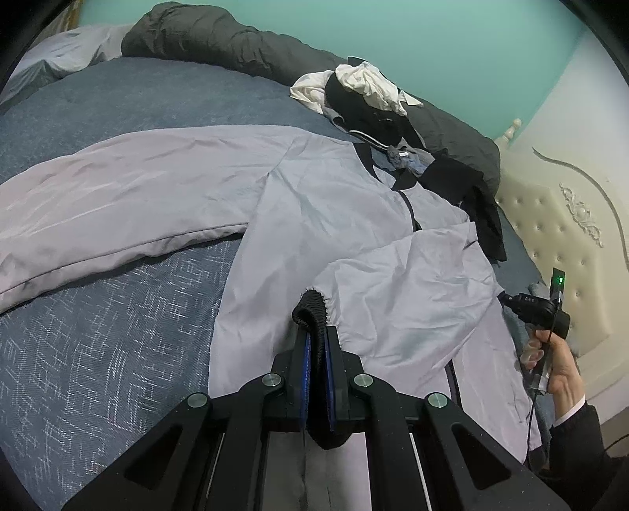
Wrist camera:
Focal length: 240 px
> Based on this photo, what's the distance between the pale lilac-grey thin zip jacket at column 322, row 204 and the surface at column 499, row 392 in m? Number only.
0.344
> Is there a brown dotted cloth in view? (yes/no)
no
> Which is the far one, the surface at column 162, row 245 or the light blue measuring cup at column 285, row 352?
not in the image
